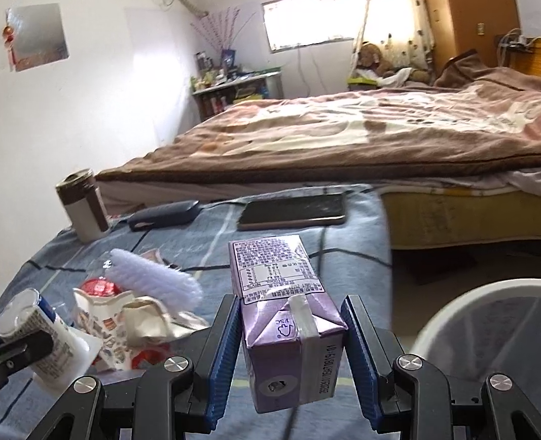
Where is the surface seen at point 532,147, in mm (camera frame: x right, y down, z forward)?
(684, -198, 595)

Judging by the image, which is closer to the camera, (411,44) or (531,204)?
(531,204)

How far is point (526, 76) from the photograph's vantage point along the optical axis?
108.2cm

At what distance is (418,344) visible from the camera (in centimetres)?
21.2

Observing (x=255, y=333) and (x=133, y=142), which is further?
(x=133, y=142)

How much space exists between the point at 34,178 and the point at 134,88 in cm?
99.7

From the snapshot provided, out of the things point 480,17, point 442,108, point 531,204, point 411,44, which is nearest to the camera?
point 531,204

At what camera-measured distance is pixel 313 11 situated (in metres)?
2.346

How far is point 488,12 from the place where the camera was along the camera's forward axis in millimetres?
1336

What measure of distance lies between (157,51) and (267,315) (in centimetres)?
256.8

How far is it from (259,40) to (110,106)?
1.592m

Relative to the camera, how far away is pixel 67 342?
0.166 m

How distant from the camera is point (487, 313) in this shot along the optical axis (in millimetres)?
237

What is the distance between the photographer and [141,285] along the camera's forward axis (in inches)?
11.01

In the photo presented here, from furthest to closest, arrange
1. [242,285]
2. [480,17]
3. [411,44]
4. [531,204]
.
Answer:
[411,44]
[480,17]
[531,204]
[242,285]

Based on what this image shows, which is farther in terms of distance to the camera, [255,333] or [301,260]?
[301,260]

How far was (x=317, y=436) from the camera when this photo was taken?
168 millimetres

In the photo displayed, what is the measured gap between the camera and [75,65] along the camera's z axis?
139.0 centimetres

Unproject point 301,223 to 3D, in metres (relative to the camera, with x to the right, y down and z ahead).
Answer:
(0.042, 0.005, 0.421)

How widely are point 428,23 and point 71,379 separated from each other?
2923 millimetres

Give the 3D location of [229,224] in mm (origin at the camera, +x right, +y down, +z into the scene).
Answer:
(-62, 7, 474)

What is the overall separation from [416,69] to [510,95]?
1370 millimetres

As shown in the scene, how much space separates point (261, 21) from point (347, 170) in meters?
2.471
